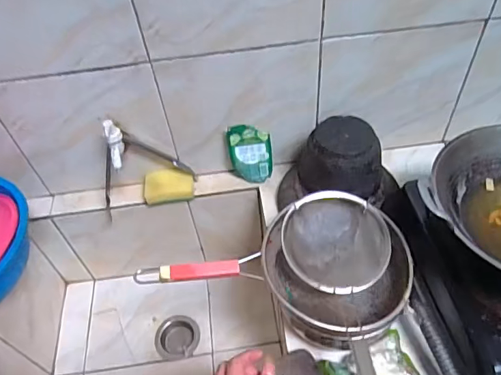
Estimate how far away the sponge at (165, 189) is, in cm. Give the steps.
Edges: (142, 189), (194, 181)
True size ≈ 11.5 cm
Apparent size = √((194 − 142)² + (189 − 181)²) = 53 px
Focal length ≈ 420 px
Distance from the camera = focal length × true size ÷ apparent size = 420 × 11.5 ÷ 53 = 91.1 cm
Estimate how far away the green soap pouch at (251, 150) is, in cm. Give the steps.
Edges: (249, 125), (249, 182)
True size ≈ 12.4 cm
Apparent size = 182 − 125 = 57 px
Distance from the camera = focal length × true size ÷ apparent size = 420 × 12.4 ÷ 57 = 91.4 cm
